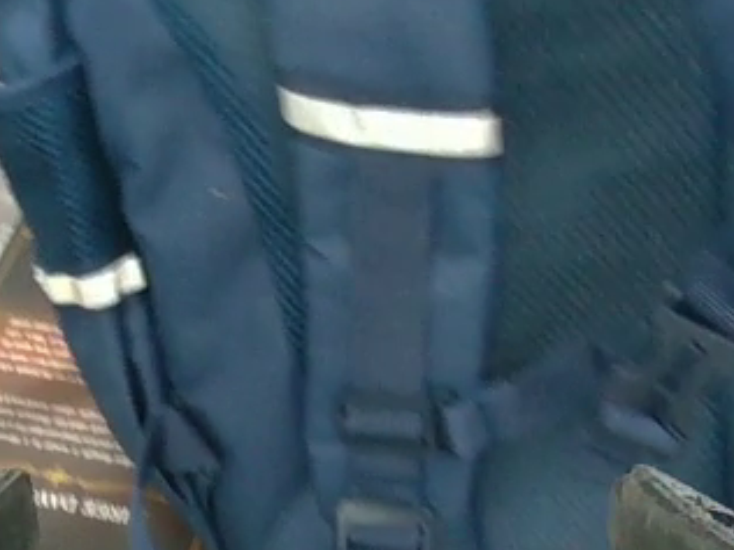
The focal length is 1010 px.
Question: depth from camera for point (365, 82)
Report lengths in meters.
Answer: 0.270 meters

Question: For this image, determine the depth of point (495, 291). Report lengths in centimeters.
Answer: 30.5 centimeters

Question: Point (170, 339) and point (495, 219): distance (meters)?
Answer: 0.129 meters

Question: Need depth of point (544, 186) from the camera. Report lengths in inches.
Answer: 11.7 inches

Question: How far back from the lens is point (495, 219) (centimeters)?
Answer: 29.2 centimeters

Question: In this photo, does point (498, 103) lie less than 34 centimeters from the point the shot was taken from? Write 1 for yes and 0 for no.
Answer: 1

